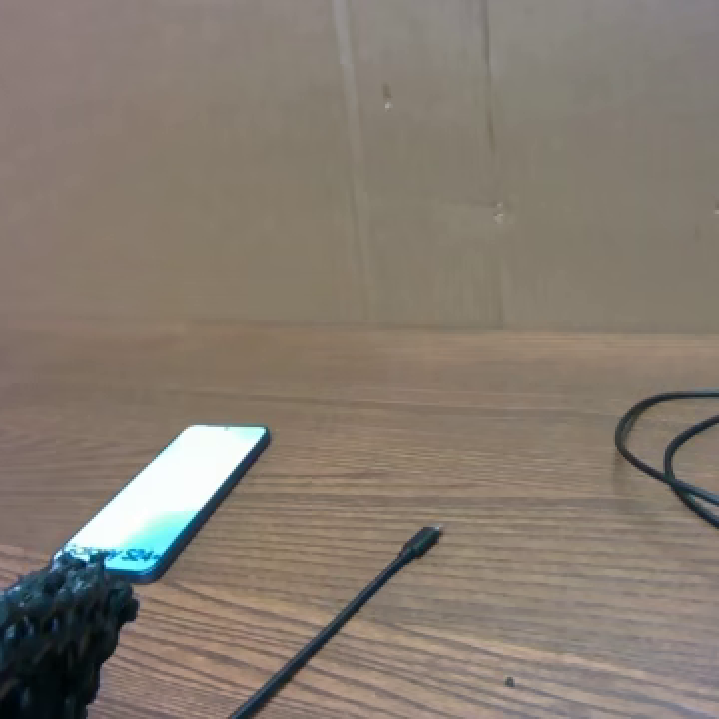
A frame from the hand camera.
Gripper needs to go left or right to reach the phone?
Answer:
left
